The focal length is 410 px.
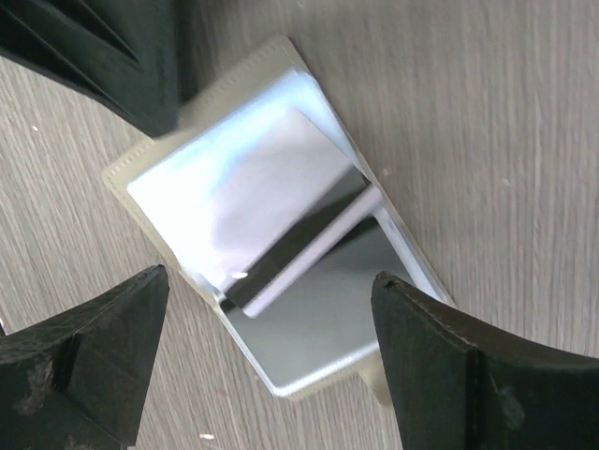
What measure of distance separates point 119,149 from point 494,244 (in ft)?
0.60

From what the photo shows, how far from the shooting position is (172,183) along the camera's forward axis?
0.18m

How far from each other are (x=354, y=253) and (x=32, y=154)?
0.16 meters

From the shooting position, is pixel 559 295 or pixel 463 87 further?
pixel 559 295

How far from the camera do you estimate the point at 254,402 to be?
0.758 feet

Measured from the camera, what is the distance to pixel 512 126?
18.3 centimetres

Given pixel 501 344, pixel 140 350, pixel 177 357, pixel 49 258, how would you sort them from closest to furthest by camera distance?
pixel 501 344 → pixel 140 350 → pixel 49 258 → pixel 177 357

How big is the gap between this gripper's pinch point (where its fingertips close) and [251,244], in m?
0.04

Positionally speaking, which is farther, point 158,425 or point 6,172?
point 158,425

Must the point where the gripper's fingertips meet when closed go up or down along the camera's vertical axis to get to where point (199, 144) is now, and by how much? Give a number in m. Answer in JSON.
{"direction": "up", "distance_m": 0.055}

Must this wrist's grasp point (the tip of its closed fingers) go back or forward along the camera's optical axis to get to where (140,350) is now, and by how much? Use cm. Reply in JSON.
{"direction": "back", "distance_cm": 3.0}

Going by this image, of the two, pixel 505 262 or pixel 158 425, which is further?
pixel 158 425

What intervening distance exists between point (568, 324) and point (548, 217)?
6.3 cm

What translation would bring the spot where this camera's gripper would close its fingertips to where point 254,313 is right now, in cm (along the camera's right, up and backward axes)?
(-1.0, -2.3, -4.5)

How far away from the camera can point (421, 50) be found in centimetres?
17.2

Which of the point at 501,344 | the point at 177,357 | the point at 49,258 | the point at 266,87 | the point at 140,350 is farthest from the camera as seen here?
the point at 177,357

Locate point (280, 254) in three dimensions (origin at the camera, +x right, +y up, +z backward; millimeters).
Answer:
(-9, -13, -185)

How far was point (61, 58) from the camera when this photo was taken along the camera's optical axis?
0.415ft

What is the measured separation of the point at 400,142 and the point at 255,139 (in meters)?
0.07

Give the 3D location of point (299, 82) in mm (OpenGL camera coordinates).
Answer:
(0, 59, -168)

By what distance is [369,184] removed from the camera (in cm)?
17.7

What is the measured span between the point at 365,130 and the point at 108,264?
5.61 inches

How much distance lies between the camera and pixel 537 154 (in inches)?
7.38

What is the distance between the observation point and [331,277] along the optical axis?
189mm

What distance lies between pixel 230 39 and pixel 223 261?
0.319 feet

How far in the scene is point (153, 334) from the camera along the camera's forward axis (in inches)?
5.21

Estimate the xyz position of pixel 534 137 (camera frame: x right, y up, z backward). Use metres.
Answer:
(0.104, 0.039, -0.185)
